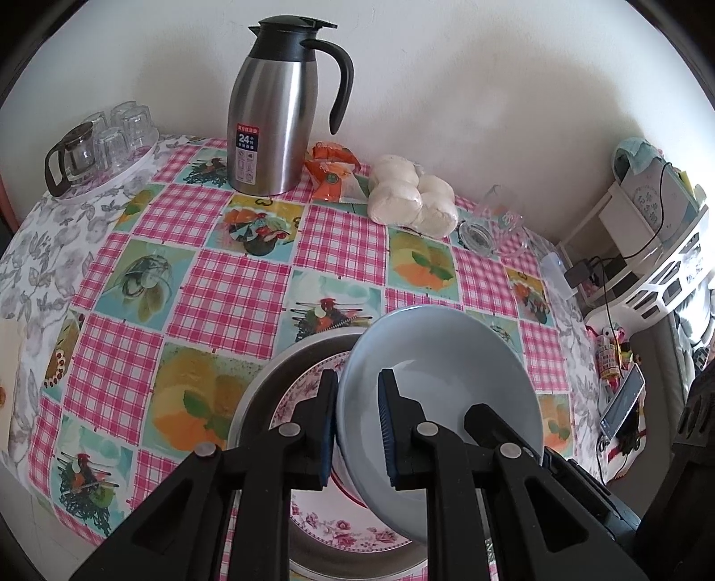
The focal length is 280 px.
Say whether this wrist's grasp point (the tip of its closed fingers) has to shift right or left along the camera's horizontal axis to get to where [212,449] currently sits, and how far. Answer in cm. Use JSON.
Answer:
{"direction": "left", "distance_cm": 4.2}

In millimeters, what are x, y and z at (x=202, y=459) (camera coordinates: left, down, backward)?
(45, 44, -62)

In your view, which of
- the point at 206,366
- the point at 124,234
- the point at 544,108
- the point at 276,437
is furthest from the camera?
the point at 544,108

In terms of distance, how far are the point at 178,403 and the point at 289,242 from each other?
24.1 centimetres

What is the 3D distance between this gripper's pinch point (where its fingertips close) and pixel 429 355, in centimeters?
4.6

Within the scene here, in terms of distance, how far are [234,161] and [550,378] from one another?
1.992 ft

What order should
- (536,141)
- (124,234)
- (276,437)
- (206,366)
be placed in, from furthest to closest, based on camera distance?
(536,141), (124,234), (206,366), (276,437)

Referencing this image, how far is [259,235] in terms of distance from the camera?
1.116 feet

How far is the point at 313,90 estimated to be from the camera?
0.925 feet

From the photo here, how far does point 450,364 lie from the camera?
150mm

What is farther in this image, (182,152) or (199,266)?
(182,152)

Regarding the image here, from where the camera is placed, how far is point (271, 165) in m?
0.340

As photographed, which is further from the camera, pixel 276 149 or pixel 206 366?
pixel 276 149

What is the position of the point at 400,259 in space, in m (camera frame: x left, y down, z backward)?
(-0.063, -0.068, -0.387)

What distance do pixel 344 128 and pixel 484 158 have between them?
31.0cm

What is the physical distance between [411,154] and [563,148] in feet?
1.242

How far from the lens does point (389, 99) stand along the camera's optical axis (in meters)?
0.409

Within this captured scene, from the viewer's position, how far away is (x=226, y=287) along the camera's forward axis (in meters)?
0.292

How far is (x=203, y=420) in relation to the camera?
0.712 ft

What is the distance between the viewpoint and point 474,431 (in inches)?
5.11

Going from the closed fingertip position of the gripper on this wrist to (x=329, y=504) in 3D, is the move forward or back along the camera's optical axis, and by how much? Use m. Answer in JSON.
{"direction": "forward", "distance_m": 0.052}

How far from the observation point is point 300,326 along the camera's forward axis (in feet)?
0.972

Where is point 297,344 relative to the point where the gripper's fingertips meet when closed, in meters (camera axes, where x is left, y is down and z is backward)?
(0.047, -0.005, -0.087)

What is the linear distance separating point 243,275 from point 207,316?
0.068m

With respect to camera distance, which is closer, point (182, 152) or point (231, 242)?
point (231, 242)

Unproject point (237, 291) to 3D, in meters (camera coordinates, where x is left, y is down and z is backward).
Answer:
(0.137, -0.019, -0.294)

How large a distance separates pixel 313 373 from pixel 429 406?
10.5 cm
